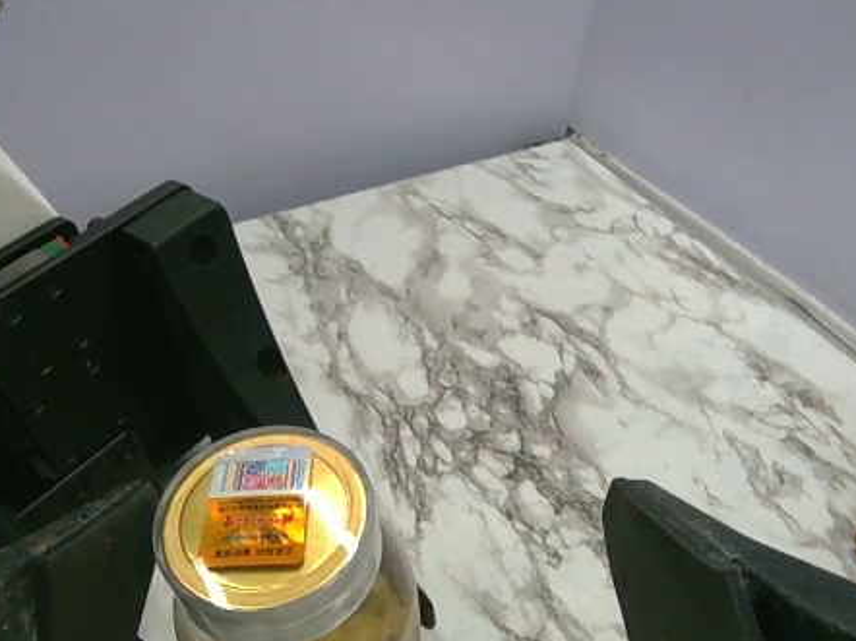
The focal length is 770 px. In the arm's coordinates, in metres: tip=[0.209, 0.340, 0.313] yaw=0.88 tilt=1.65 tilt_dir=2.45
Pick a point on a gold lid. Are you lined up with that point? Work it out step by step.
Gold lid: at (337, 492)
Spot straight below the gripper: below the picture
Gap right in the picture ≈ -0.008 m
Gap up in the picture ≈ -0.007 m (measured in the arm's xy plane; from this camera angle, the point appears above the landing spot)
Picture right, in the arm's axes = (cos(yaw), sin(yaw)) = (cos(0.88), sin(0.88)) = (0.637, 0.771)
Picture up, in the arm's axes = (-sin(yaw), cos(yaw)) = (-0.771, 0.637)
Move = gap right · picture right + gap up · picture up = -0.008 · (0.637, 0.771) + (-0.007) · (-0.771, 0.637) = (0.000, -0.011) m
New position = tip + move = (0.209, 0.340) + (0.000, -0.011) = (0.209, 0.329) m
Distance to move = √(0.000² + (-0.011)²) = 0.011 m
Lined up (within 0.02 m)? 0.011 < 0.02, so yes
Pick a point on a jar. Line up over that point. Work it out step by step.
Jar: at (299, 620)
Spot straight below the gripper: below the picture
Gap right in the picture ≈ -0.013 m
Gap up in the picture ≈ -0.028 m (measured in the arm's xy plane; from this camera angle, the point appears above the landing spot)
Picture right, in the arm's axes = (cos(yaw), sin(yaw)) = (cos(0.88), sin(0.88)) = (0.637, 0.771)
Picture up, in the arm's axes = (-sin(yaw), cos(yaw)) = (-0.771, 0.637)
Move = gap right · picture right + gap up · picture up = -0.013 · (0.637, 0.771) + (-0.028) · (-0.771, 0.637) = (0.013, -0.028) m
New position = tip + move = (0.209, 0.340) + (0.013, -0.028) = (0.222, 0.312) m
Distance to move = √(0.013² + (-0.028)²) = 0.031 m
Already lined up (within 0.02 m)? 0.031 ≥ 0.02, so no
